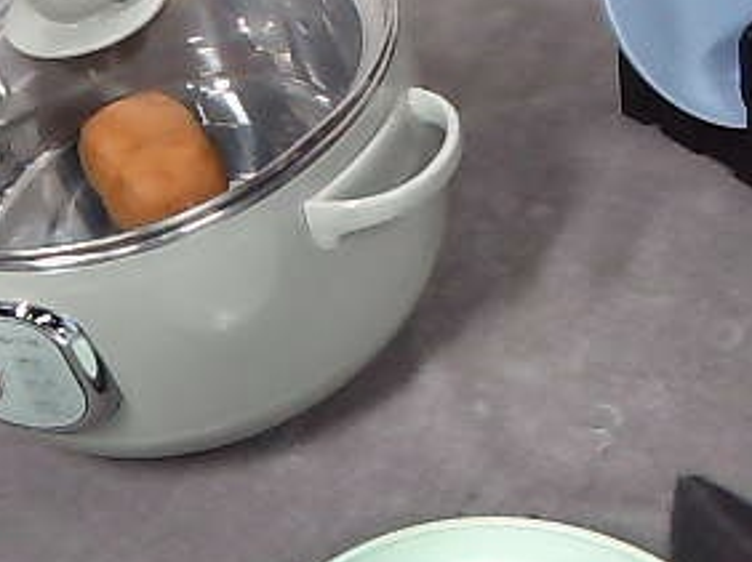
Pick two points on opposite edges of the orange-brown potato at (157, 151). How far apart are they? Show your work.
Actual span ≈ 5.4 cm
Opposite edges: (94, 183), (201, 130)
Apparent span = √((201 − 94)² + (183 − 130)²) = 119 px
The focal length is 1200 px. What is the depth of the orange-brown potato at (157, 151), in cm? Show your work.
Distance from the camera = focal length × actual span / apparent span = 1200 × 5.4 / 119 = 54.5 cm
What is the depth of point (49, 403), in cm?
46.4
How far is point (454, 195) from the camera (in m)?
0.591
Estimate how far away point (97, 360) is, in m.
0.446
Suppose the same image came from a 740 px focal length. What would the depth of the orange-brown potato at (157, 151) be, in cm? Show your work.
Distance from the camera = focal length × actual span / apparent span = 740 × 5.4 / 119 = 33.6 cm
